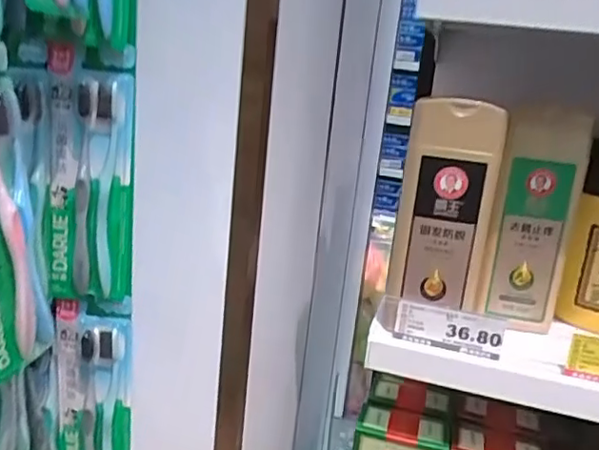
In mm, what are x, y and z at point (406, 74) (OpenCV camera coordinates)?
(491, -690, 2772)

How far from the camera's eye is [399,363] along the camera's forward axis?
532 millimetres

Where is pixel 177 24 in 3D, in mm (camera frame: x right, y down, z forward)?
(-101, -166, 499)

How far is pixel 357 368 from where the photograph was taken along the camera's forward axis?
1552mm

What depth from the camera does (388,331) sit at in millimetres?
550

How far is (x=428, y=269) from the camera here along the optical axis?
536 mm

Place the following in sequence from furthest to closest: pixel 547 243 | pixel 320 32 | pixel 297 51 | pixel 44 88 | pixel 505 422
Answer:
pixel 297 51
pixel 320 32
pixel 505 422
pixel 547 243
pixel 44 88

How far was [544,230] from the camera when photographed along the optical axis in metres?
0.559

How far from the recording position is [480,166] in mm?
507

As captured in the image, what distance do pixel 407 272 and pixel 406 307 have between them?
1.23 inches

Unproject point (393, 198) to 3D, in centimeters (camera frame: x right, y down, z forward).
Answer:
(45.2, -12.5, 288.5)

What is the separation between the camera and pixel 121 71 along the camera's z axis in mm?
503

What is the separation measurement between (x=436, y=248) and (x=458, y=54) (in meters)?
0.386

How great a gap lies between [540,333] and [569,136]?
0.190 m

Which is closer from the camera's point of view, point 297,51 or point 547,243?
point 547,243

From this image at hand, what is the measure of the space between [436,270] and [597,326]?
20.3cm

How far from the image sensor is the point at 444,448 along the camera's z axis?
57.2cm

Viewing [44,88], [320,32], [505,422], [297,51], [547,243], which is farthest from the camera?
[297,51]

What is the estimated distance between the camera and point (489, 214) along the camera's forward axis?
542 mm

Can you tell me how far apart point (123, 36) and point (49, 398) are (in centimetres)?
34.6

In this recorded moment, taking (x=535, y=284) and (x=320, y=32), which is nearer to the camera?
(x=535, y=284)

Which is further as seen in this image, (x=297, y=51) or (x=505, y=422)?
(x=297, y=51)

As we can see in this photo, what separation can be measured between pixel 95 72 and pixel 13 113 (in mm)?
96
